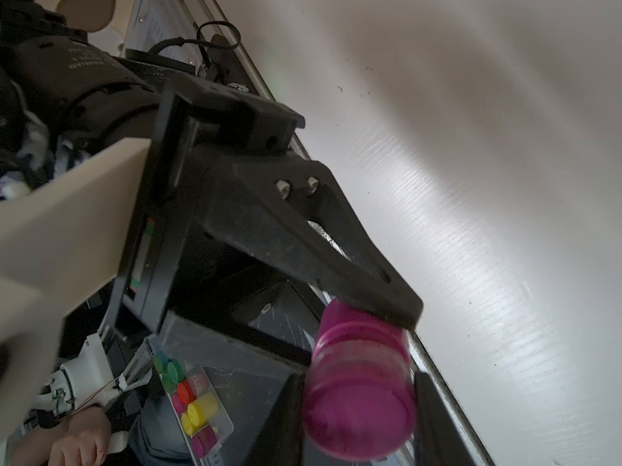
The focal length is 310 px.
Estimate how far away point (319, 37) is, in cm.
29.2
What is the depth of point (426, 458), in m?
0.071
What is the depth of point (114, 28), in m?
0.514
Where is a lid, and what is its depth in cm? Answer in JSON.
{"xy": [357, 417], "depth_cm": 8.3}
